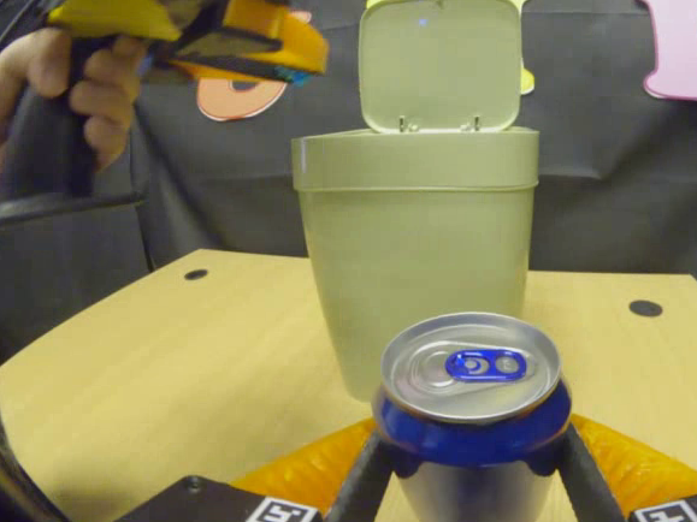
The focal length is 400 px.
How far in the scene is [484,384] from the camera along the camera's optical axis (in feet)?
0.34

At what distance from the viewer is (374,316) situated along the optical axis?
33.4cm

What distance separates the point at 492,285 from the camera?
288 mm

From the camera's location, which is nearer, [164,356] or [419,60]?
[419,60]

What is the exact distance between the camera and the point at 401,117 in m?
0.43

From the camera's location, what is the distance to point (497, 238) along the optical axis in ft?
0.88

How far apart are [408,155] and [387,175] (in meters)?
0.02

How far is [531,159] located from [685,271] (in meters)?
0.58

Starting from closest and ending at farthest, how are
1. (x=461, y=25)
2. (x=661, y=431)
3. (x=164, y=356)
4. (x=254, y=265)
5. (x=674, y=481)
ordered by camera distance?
(x=674, y=481), (x=661, y=431), (x=461, y=25), (x=164, y=356), (x=254, y=265)

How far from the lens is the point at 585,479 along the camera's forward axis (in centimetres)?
7.6

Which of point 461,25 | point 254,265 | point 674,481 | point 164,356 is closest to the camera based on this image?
point 674,481

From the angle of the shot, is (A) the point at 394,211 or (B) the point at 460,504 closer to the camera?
(B) the point at 460,504

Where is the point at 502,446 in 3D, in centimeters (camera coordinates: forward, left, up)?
(8.9, -3.8, -6.0)

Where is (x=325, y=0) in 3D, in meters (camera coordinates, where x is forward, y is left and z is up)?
(0.693, 0.119, 0.658)

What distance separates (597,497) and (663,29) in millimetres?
763

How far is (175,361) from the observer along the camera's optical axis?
1.658 feet

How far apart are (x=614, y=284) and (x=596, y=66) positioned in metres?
0.45

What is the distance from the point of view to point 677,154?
0.46 m

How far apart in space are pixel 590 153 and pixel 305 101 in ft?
1.94

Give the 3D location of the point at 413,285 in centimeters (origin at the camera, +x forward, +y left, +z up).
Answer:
(30.6, -5.2, -2.3)

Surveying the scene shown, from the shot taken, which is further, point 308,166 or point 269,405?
point 269,405

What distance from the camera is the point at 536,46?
0.54 meters

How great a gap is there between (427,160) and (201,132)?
32.11 inches
